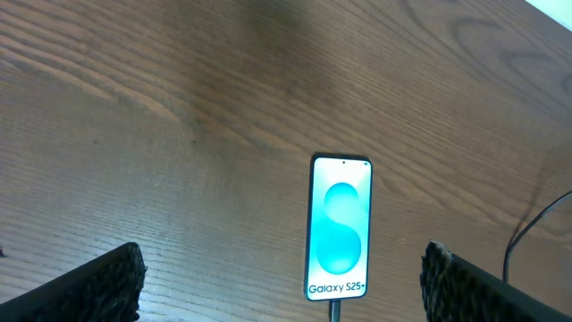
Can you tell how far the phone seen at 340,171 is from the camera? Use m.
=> about 0.324 m
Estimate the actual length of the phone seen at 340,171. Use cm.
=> about 15.9 cm
